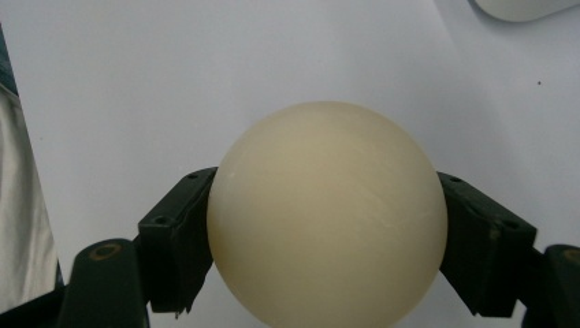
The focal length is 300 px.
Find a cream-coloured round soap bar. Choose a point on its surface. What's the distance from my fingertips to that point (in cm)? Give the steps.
Where the fingertips would meet: pixel (312, 186), depth ~ 11.2 cm
Cream-coloured round soap bar: pixel (327, 212), depth ~ 7.0 cm
Forward = object depth - fingertip depth = 7.0 - 11.2 = -4.2 cm
Right of the fingertips ~ 0.0 cm
Down from the fingertips ~ 0.3 cm
Straight-line distance = sqrt(forward**2 + right**2 + down**2) = sqrt((-4.2)**2 + 0.0**2 + 0.3**2) = 4.2 cm
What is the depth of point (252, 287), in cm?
7.5
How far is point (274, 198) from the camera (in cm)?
7.2
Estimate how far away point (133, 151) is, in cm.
16.0
